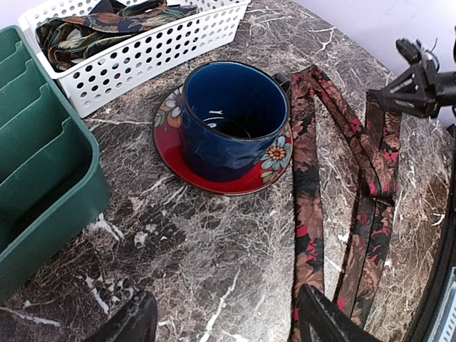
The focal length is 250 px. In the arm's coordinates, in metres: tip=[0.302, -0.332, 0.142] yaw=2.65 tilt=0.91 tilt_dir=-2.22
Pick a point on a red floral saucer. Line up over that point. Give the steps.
Red floral saucer: at (274, 162)
Spot straight below the gripper: (200, 294)
Offset right in the image ≈ 0.078 m
Offset up in the image ≈ 0.136 m
Image right, in the arm's axes = (cos(yaw), sin(yaw)) = (cos(2.65), sin(2.65)) = (-0.882, 0.472)
Image up, in the arm's axes = (-sin(yaw), cos(yaw)) = (-0.472, -0.882)
Move = offset right · image right + offset up · image up = 0.078 · (-0.882, 0.472) + 0.136 · (-0.472, -0.882) = (-0.133, -0.083) m
Target = tip + move = (0.302, -0.332) + (-0.133, -0.083) = (0.169, -0.415) m
Length of the move = √((-0.133)² + (-0.083)²) = 0.157 m
Lined up before the move (within 0.02 m)? 0.157 ≥ 0.02, so no
